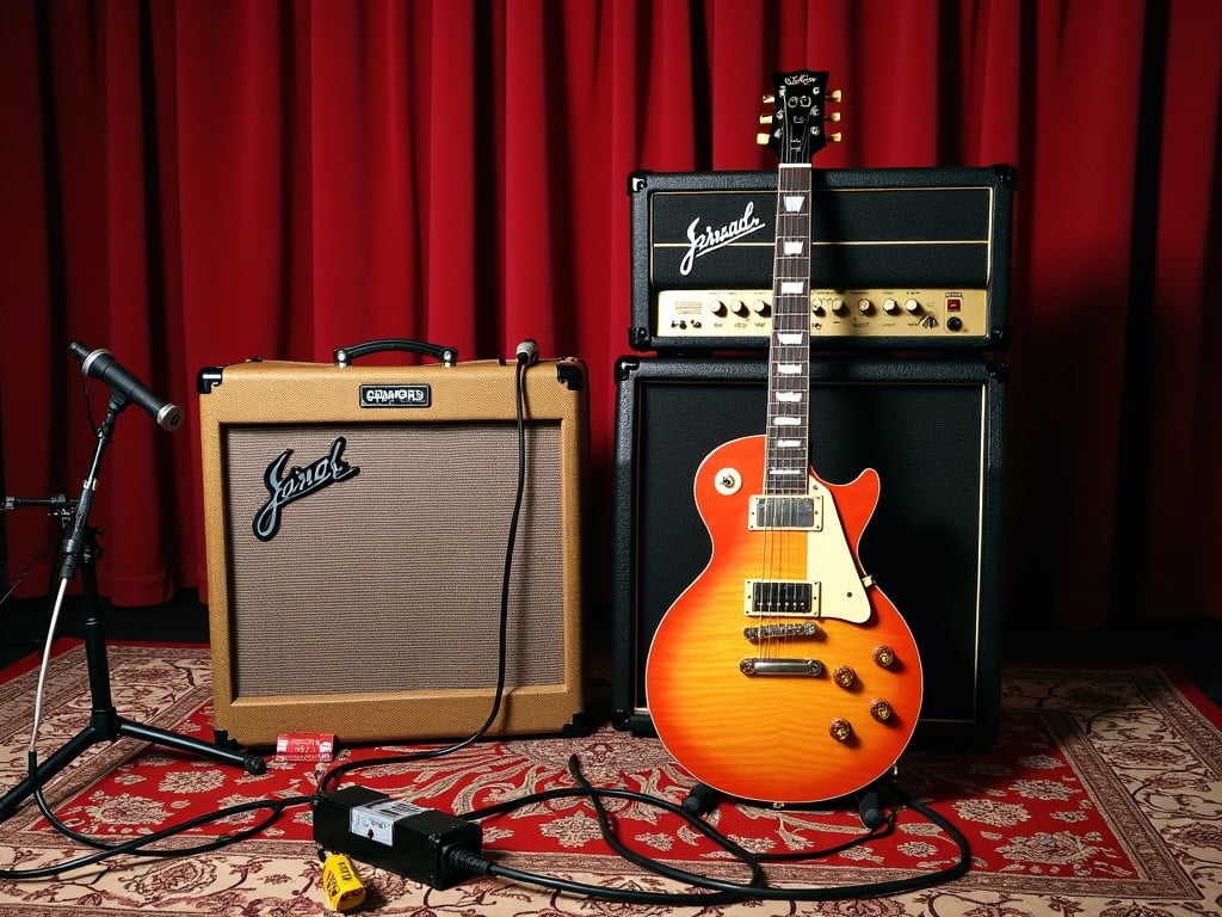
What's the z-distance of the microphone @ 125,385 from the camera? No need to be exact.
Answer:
215 centimeters
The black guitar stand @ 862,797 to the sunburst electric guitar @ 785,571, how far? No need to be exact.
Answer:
32 centimeters
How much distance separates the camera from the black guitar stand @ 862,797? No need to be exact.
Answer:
215 centimeters
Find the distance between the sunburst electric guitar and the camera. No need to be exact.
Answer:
213 centimeters
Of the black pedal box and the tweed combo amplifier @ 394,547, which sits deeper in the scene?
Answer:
the tweed combo amplifier
